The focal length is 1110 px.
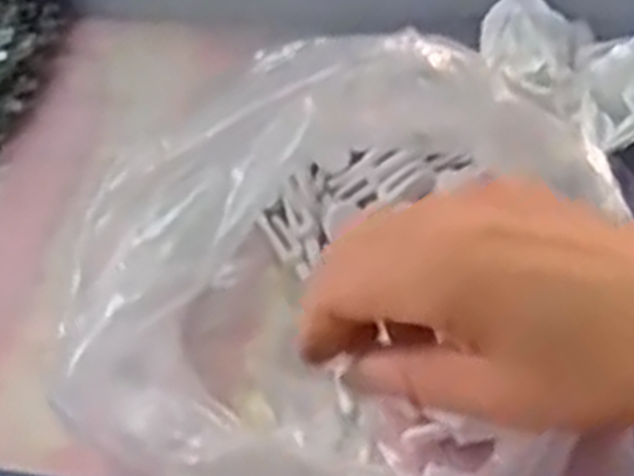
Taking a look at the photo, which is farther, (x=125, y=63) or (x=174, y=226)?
(x=125, y=63)

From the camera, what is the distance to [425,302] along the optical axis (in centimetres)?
30.7

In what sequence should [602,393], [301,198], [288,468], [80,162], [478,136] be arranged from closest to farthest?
[602,393] → [288,468] → [478,136] → [301,198] → [80,162]

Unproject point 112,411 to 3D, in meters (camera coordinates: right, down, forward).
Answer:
(-0.069, 0.059, 0.382)

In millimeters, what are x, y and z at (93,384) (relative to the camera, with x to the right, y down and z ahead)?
(-76, 50, 383)

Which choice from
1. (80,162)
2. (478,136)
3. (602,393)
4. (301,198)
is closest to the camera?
(602,393)

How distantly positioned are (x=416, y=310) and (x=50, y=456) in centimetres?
18.6

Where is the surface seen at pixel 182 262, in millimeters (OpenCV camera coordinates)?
(-48, 9, 396)

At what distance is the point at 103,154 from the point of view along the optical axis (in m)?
0.522

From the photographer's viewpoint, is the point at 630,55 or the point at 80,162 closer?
the point at 630,55

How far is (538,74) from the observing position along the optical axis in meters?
0.468

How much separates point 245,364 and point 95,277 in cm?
8.6

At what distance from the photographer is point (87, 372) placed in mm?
382

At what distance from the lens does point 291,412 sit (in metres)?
0.437

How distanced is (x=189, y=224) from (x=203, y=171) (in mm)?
20

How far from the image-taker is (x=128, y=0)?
1.823ft

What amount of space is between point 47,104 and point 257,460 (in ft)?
0.818

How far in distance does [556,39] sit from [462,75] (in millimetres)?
100

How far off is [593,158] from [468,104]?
2.05 inches

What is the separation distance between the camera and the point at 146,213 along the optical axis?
0.399m

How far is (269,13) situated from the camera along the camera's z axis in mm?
533

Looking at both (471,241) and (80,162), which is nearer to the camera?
(471,241)

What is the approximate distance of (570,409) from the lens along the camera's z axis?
29.8 cm
